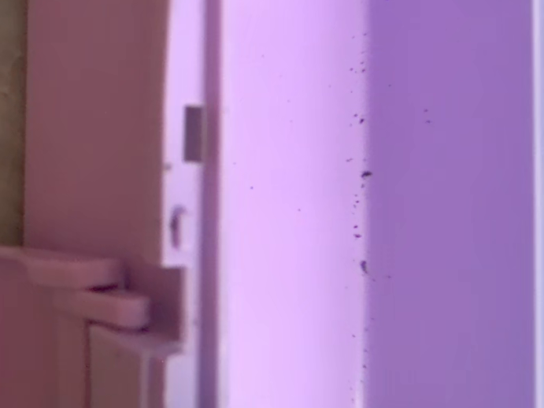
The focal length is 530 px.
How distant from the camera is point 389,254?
216 millimetres

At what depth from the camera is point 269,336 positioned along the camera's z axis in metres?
0.18

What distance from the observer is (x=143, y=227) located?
6.8 cm

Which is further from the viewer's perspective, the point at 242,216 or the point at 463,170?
the point at 463,170

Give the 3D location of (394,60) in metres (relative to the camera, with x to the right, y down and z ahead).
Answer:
(0.042, -0.050, 0.213)

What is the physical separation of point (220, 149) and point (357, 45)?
0.16 m

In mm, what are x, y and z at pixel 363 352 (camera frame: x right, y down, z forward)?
(31, 52, 221)

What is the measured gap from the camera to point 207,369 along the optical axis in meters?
0.07

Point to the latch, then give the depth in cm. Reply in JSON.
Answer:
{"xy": [10, 369], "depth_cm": 9.0}

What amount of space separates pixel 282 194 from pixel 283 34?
0.167 ft

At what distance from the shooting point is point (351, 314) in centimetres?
21.6

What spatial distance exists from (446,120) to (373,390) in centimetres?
9.6

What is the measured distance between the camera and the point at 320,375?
20.4cm

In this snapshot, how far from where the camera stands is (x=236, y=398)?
17.3 centimetres

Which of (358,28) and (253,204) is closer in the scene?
(253,204)

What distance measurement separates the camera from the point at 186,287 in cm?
6.6

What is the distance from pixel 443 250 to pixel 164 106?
0.520 ft

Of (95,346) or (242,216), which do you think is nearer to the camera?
(95,346)
